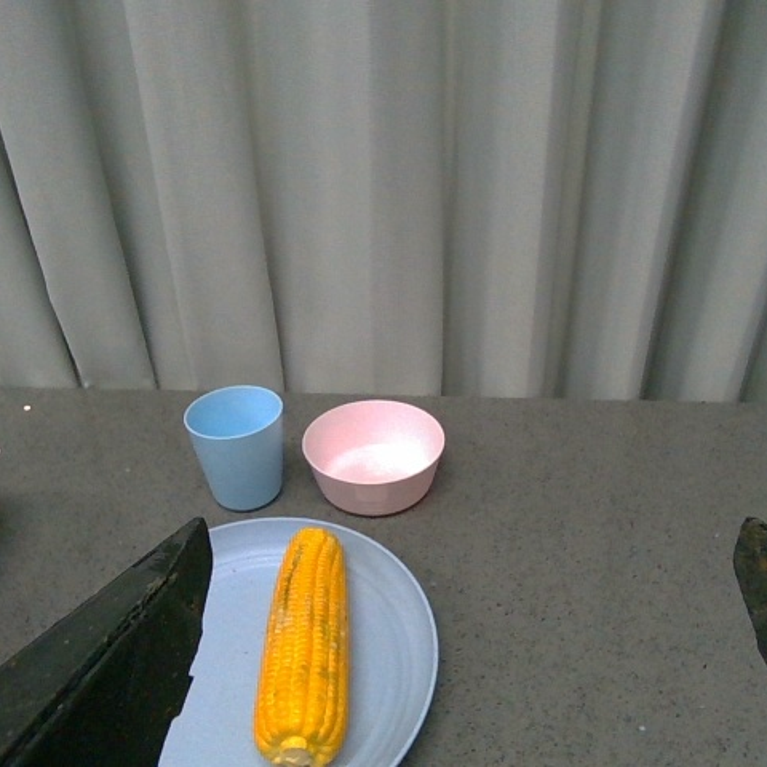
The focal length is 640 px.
1. Give the horizontal offset in the image from the fingertips to the corn. Give it in centimetres. Return JSON. Positive means right.
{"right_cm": -6.5}
2. How far must you still advance to be level with the corn, in centimetres? Return JSON.
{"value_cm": 15.0}
